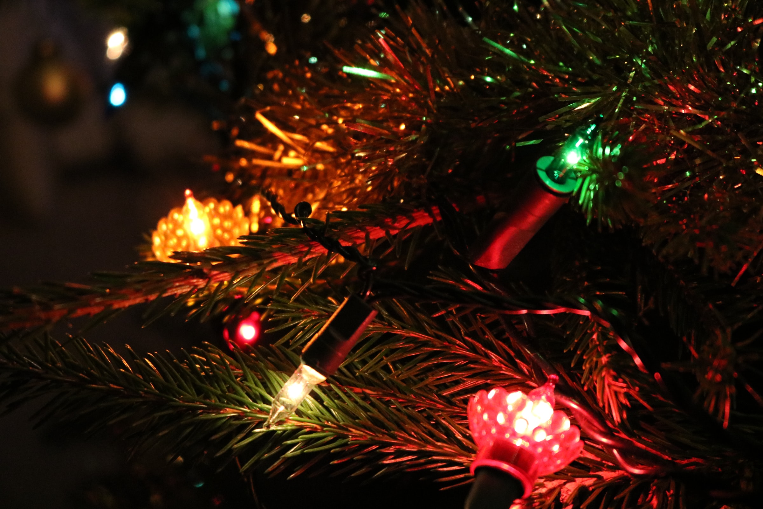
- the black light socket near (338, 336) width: 0.8cm.
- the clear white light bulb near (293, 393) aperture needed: 0.6cm.
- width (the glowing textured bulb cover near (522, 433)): 2.8cm.
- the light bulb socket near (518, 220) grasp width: 1.1cm.
